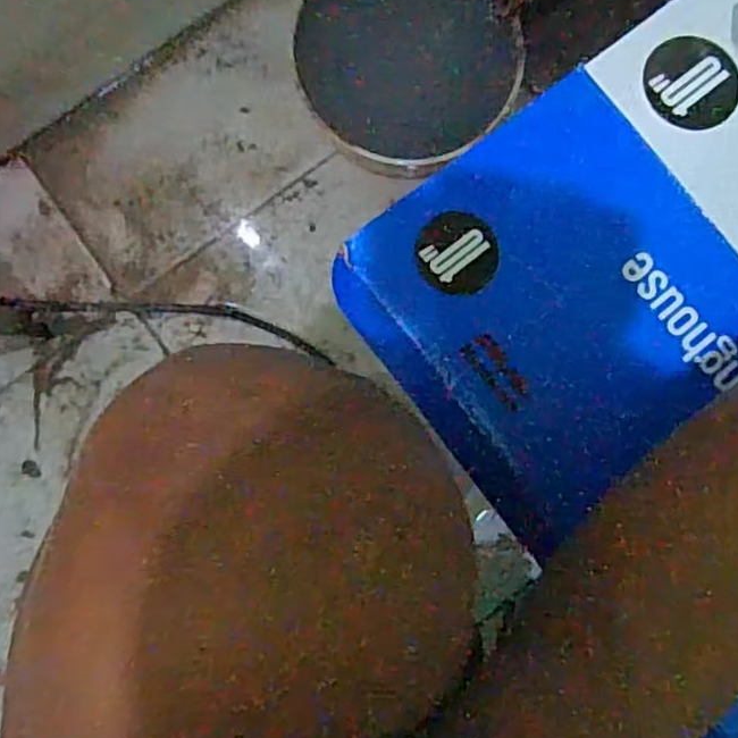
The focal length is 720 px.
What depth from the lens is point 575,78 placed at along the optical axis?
0.325 metres

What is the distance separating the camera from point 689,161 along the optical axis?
327mm

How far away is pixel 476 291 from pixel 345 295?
60mm

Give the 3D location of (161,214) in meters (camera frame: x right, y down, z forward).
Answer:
(-0.175, -0.137, 0.630)

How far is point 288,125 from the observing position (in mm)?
627

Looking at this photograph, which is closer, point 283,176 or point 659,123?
point 659,123

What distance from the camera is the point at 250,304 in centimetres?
62.6

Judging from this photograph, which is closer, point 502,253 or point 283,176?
point 502,253

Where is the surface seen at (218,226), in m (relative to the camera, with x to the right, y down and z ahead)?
(-0.126, -0.126, 0.625)

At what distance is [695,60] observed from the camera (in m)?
0.328

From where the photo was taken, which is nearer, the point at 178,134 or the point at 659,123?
the point at 659,123

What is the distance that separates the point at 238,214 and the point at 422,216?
0.337 m

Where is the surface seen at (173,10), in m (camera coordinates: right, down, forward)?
(-0.167, -0.312, 0.615)

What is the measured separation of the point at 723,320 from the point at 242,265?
41.3 cm

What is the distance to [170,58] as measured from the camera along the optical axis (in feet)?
2.055

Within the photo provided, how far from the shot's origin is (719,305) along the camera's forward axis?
322mm

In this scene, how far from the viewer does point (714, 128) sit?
0.326 m

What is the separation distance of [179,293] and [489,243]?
0.372 metres

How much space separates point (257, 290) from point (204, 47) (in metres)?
0.219

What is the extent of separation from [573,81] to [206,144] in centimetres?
39.0

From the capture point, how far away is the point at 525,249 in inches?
12.85
